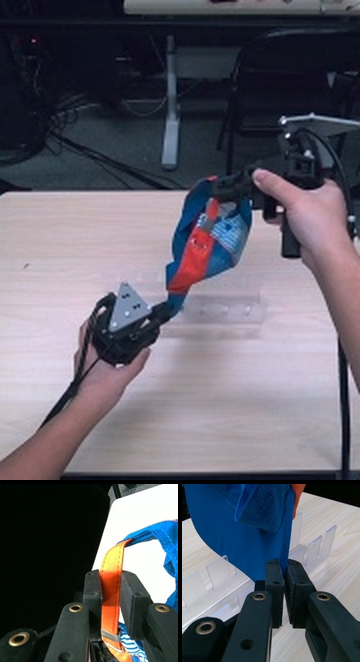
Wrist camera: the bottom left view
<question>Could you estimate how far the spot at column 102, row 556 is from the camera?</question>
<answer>628mm</answer>
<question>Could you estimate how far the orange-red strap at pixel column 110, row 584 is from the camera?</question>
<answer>117mm</answer>
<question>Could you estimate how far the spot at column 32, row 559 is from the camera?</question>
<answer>1167mm</answer>
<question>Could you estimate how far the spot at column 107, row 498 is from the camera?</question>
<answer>1481mm</answer>
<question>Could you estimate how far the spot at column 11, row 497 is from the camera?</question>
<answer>1046mm</answer>
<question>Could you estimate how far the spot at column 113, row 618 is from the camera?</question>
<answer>125mm</answer>
